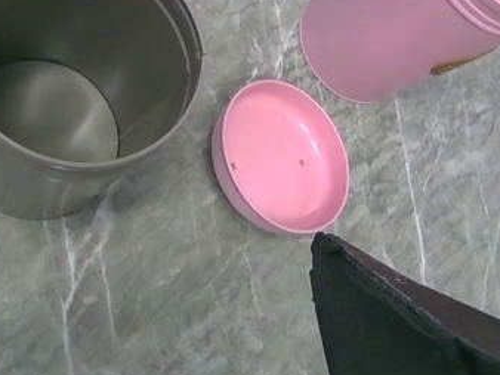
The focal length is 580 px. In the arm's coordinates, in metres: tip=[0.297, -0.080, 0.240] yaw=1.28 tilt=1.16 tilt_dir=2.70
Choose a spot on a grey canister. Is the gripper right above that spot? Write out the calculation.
Grey canister: pixel (71, 56)
Spot straight below the gripper: (41, 288)
Error right in the picture ≈ 0.007 m
Error up in the picture ≈ 0.142 m
Picture right, in the arm's axes = (cos(yaw), sin(yaw)) = (cos(1.28), sin(1.28)) = (0.287, 0.958)
Picture up, in the arm's axes = (-sin(yaw), cos(yaw)) = (-0.958, 0.287)
Move = error right × picture right + error up × picture up = 0.007 × (0.287, 0.958) + 0.142 × (-0.958, 0.287) = (-0.134, 0.047) m
Target = tip + move = (0.297, -0.080) + (-0.134, 0.047) = (0.163, -0.033) m
Length of the move = √((-0.134)² + 0.047²) = 0.142 m
Lined up (within 0.02 m)? 0.142 ≥ 0.02, so no
